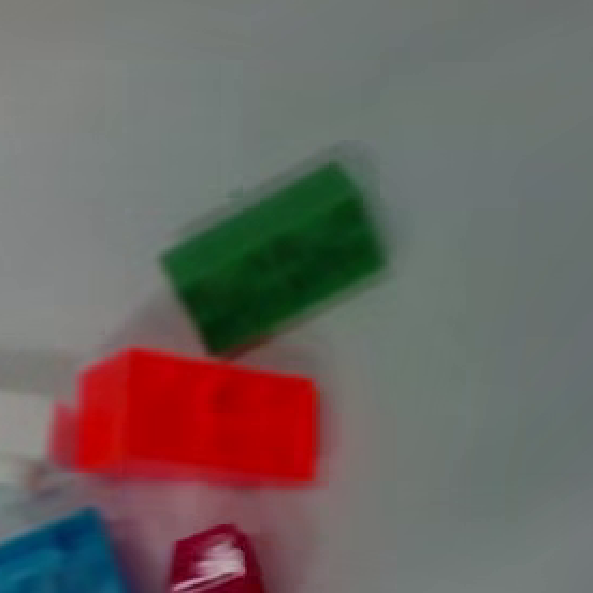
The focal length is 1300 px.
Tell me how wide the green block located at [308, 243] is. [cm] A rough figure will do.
2
